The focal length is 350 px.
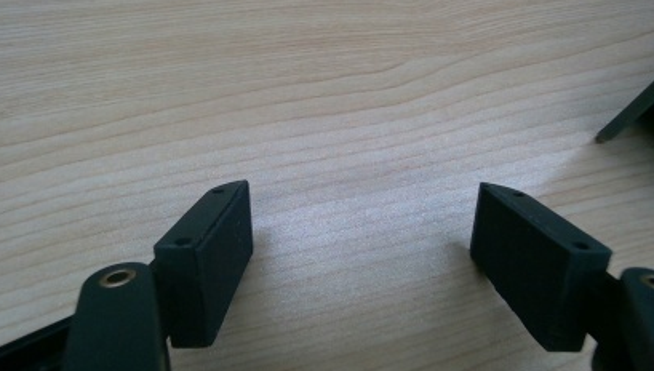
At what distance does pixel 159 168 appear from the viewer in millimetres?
123

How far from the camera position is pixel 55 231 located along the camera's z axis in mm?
111

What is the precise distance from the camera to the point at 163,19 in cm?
16.2

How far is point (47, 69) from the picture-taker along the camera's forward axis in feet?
0.477

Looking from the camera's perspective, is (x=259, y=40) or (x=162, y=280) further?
(x=259, y=40)

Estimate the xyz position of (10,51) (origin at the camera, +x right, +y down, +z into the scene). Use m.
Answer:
(-0.137, -0.058, 0.150)

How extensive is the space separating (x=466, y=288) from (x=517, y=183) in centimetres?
4.4

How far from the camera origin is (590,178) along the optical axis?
12.0cm

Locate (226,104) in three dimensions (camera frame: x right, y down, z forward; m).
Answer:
(-0.040, -0.032, 0.137)

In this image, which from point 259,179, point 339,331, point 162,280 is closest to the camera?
point 162,280

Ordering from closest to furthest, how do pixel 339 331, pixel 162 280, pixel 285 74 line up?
pixel 162 280
pixel 339 331
pixel 285 74

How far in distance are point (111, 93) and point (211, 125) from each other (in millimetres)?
46

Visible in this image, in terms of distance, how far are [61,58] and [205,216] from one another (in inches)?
5.17

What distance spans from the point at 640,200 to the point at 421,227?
0.251 feet

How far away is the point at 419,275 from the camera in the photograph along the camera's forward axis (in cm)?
10.5

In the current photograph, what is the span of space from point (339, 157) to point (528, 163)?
0.222 ft

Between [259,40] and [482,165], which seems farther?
[259,40]

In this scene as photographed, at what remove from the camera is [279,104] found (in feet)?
0.448

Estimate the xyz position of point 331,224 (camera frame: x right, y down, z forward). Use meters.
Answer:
(0.002, 0.013, 0.113)

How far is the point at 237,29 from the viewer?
15.8 cm

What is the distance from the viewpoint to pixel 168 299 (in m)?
0.066

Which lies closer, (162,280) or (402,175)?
(162,280)

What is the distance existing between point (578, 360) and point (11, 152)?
18.7 centimetres
